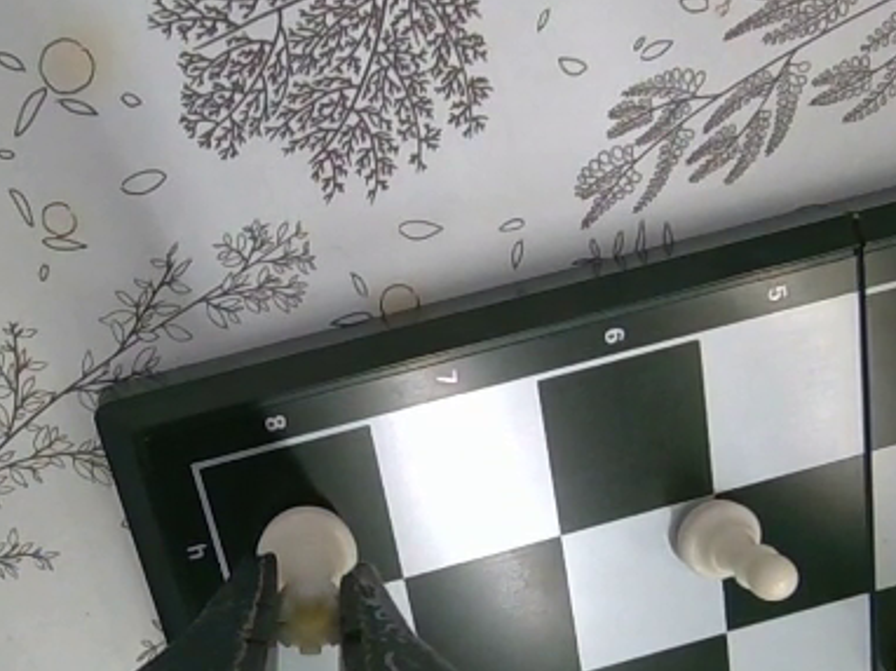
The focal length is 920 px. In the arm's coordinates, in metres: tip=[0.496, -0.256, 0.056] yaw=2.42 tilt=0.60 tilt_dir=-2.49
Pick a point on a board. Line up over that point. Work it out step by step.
Board: pixel (843, 374)
Spot straight below the gripper: (302, 567)
Gap right in the picture: about 0.105 m
Gap up in the picture: about 0.030 m
Picture right, in the arm's axes = (cos(yaw), sin(yaw)) = (cos(2.42), sin(2.42)) = (-0.751, 0.661)
Picture up, in the arm's axes = (-sin(yaw), cos(yaw)) = (-0.661, -0.751)
Move = gap right * picture right + gap up * picture up = 0.105 * (-0.751, 0.661) + 0.030 * (-0.661, -0.751) = (-0.099, 0.047) m
New position = tip + move = (0.496, -0.256) + (-0.099, 0.047) = (0.397, -0.209) m
Distance to move = sqrt((-0.099)^2 + 0.047^2) = 0.110 m
Already lined up (within 0.02 m)? 0.110 >= 0.02, so no
